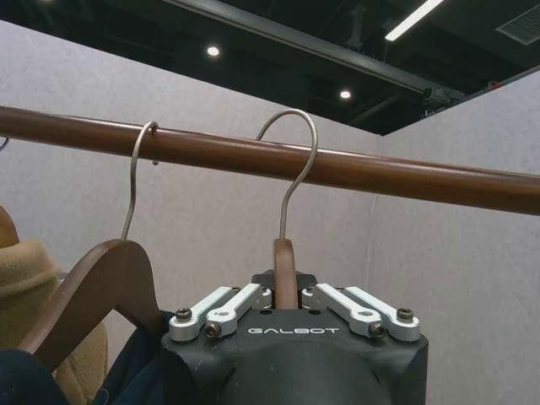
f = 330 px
Q: Find a strip light. Give the pixel, then the depth in metres.
A: (418, 18), 2.9 m
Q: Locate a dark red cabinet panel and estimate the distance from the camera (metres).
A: This photo doesn't show any dark red cabinet panel.
Q: Need depth of the spot at (25, 50) from the camera. Use metres. No need to be exact. Reply in plain English.
A: About 1.6 m from the camera.
Q: How far is the spot at (120, 14) located from the spot at (504, 385), in metres? No need to be exact. Reply in plain English.
A: It comes to 5.4 m.
